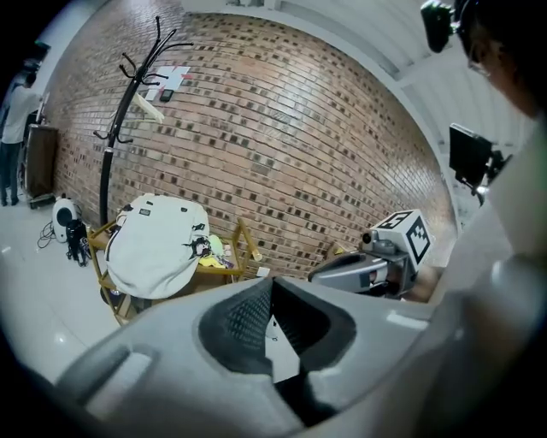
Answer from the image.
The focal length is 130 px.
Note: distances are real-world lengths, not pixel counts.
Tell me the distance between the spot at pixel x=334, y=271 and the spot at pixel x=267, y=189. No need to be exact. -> roughly 720 mm
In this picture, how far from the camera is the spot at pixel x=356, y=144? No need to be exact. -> Estimated at 808 mm.
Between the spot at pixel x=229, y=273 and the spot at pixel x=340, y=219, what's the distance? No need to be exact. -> My estimate is 885 mm.
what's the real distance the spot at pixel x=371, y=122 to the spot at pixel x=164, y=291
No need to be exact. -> Looks like 1587 mm.
